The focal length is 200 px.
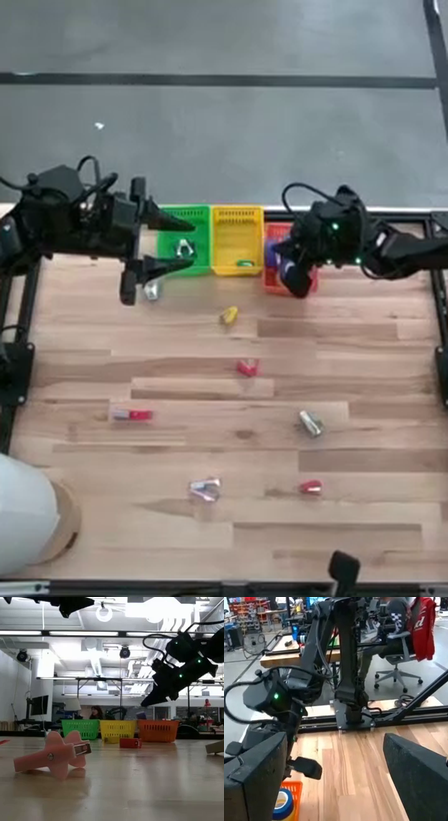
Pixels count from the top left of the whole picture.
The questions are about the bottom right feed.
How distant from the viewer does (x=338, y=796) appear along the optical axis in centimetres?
48.1

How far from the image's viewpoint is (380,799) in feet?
1.549

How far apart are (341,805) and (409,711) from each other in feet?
1.308

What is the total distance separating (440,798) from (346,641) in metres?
0.513

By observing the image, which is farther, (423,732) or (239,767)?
(423,732)

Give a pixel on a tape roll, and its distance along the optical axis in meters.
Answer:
(283, 802), 0.399 meters

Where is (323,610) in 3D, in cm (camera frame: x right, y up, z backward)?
(-2.9, 21.7, -44.3)

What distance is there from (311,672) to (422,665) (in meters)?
3.346

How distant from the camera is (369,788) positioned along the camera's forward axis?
0.500 m

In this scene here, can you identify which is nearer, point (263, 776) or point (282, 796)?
point (263, 776)

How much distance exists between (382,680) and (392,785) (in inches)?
102.14

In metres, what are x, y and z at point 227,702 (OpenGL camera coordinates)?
(-1.612, 0.097, -2.850)

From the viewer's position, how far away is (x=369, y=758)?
587mm

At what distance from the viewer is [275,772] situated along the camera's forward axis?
3.30 inches

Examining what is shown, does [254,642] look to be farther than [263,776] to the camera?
Yes

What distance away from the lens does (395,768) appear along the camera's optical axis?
9.6 centimetres

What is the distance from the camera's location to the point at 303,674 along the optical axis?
0.422m

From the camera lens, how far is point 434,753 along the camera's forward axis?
3.29 inches

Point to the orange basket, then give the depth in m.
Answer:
(293,791), 0.445 m
